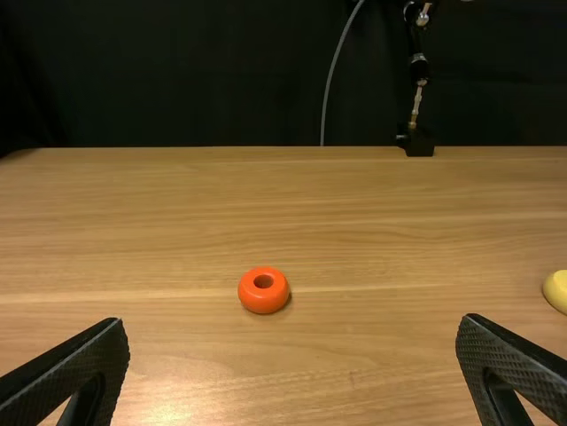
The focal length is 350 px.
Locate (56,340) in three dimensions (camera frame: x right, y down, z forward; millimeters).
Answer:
(-176, 98, 261)

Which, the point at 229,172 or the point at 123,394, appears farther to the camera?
the point at 229,172

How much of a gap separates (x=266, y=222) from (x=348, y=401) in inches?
8.77

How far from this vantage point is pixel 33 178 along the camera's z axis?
1.602 feet

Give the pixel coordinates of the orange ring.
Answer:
(265, 289)

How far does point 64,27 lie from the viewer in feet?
1.91

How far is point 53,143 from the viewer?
68.0 centimetres

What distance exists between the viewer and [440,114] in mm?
721

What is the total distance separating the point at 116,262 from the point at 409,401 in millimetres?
284

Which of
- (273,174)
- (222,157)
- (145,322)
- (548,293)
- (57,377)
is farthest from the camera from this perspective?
(222,157)

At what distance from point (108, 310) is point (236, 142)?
470mm

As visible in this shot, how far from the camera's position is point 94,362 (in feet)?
0.22

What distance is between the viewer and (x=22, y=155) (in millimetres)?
559

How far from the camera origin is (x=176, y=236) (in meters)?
0.38

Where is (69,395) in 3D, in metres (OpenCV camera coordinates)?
(-0.038, 0.032, 0.060)

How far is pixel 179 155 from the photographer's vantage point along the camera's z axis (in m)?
0.57

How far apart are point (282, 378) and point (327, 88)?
1.793 ft
